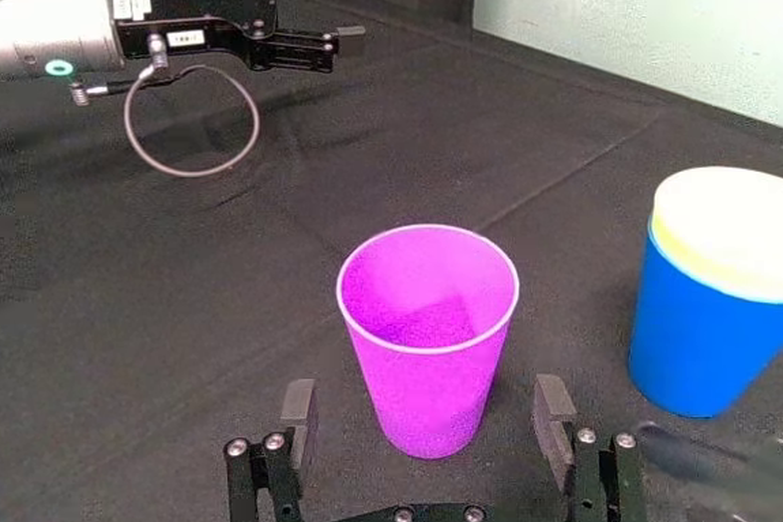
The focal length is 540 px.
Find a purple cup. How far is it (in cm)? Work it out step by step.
Location: (426, 290)
Endpoints: (384, 431), (447, 227)
Apparent size = sqrt((447 - 384)**2 + (431 - 227)**2) = 214 px
Physical size ~ 8.9 cm
Distance = focal length * physical size / apparent size = 540 * 8.9 / 214 = 22.5 cm
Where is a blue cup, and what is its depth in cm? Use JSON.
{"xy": [719, 310], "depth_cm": 18.4}
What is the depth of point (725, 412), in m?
0.232
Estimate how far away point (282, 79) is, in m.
0.545
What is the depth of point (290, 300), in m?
0.300
